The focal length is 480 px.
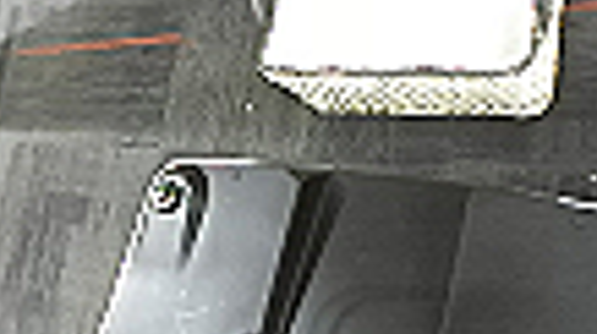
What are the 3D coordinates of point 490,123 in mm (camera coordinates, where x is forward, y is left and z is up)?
(691, -287, 66)

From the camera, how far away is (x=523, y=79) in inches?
21.28

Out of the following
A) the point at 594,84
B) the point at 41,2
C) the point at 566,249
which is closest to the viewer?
the point at 566,249

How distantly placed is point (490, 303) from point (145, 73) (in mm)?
943

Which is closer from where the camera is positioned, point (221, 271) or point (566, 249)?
point (566, 249)

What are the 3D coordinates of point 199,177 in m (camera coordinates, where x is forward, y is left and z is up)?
(0.613, 0.122, -0.014)

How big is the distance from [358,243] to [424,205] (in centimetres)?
8.2

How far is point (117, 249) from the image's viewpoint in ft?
3.477

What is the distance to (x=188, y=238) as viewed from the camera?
0.588 m

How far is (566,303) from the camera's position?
36.1cm

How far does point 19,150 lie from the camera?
131.5 cm

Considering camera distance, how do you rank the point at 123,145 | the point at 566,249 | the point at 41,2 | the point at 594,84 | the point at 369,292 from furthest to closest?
the point at 41,2 > the point at 123,145 > the point at 594,84 > the point at 369,292 > the point at 566,249

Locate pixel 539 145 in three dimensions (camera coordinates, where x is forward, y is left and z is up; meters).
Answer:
(0.649, -0.342, 0.031)

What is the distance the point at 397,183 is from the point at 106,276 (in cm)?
77.1

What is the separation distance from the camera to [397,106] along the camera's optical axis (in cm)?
73.2

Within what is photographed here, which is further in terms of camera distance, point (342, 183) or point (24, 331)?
point (24, 331)

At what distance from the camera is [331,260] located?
0.522 metres

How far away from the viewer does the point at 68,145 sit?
1213mm

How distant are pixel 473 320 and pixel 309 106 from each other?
550 mm

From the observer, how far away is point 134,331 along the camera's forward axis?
587 millimetres

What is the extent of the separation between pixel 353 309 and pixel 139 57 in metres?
0.870

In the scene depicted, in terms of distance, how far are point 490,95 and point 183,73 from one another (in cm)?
67.6

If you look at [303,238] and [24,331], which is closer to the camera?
[303,238]
